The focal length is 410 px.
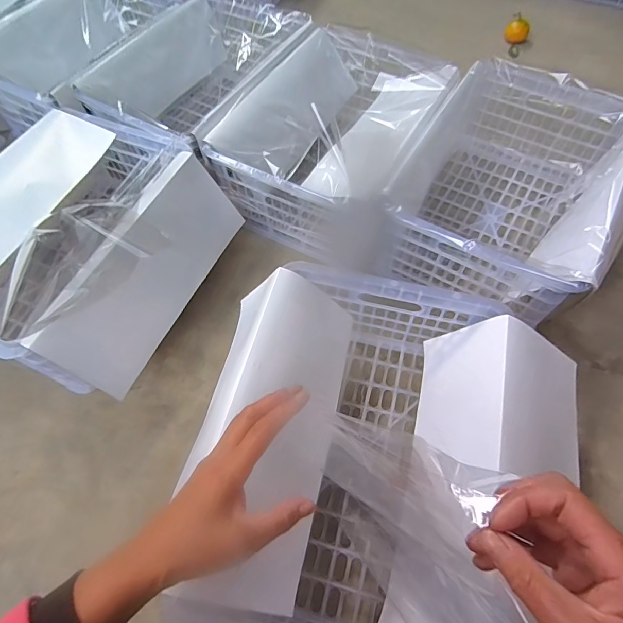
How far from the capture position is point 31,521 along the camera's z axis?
1.919ft

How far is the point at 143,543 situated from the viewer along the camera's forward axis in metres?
0.290

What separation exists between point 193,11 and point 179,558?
1.083 m

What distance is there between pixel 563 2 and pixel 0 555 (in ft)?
5.862

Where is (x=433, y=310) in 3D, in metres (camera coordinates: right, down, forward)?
(0.167, -0.001, 0.560)

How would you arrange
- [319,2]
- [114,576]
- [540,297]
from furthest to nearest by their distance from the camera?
[319,2]
[540,297]
[114,576]

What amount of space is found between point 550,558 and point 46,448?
0.682m

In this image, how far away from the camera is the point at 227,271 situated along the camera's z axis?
76.7 centimetres

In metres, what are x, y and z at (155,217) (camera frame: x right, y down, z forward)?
(-0.235, -0.142, 0.618)

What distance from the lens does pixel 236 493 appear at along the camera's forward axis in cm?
30.2

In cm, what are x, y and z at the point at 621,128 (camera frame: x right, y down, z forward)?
(53.7, -31.7, 70.9)

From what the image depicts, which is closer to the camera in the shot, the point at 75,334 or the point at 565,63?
the point at 75,334

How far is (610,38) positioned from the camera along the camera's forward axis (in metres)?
1.100

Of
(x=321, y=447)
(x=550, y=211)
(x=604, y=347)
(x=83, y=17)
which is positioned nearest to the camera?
(x=321, y=447)

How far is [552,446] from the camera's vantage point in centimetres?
46.3

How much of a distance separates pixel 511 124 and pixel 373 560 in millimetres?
815

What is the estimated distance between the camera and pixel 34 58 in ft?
3.112

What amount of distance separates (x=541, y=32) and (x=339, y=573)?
53.77 inches

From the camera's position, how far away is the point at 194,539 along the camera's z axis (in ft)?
0.952

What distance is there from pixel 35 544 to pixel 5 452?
15.6cm

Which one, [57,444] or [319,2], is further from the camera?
[319,2]

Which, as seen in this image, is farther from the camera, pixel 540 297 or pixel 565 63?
pixel 565 63

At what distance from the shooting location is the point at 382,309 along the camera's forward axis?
58.9cm
